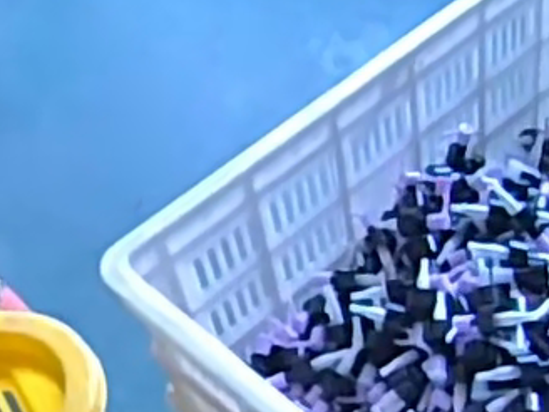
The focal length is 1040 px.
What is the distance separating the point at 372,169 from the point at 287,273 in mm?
149

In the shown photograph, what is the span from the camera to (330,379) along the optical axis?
3.481 ft

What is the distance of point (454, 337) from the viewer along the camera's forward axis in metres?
0.98

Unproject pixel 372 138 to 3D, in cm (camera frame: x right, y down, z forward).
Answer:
(10.7, -7.2, 112.3)

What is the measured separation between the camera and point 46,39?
6.475 feet

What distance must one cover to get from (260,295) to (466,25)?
0.38 meters

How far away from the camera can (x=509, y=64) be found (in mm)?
1257

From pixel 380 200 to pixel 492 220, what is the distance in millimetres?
153

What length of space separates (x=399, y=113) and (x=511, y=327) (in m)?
0.29

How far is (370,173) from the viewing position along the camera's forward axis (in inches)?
45.52

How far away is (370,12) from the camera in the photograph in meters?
1.90

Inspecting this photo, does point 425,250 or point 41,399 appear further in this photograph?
point 425,250

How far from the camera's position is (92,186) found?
66.49 inches

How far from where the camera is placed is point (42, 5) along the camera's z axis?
6.688 feet

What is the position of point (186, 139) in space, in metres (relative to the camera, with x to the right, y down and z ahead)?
(-0.137, -0.105, 1.745)

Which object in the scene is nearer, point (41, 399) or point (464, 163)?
point (41, 399)

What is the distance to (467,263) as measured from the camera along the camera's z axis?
1.05 meters

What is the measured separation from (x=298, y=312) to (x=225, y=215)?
0.19 meters

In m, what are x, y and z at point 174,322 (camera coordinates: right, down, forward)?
(-0.081, 0.098, 0.885)

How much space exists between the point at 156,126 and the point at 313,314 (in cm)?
74.0
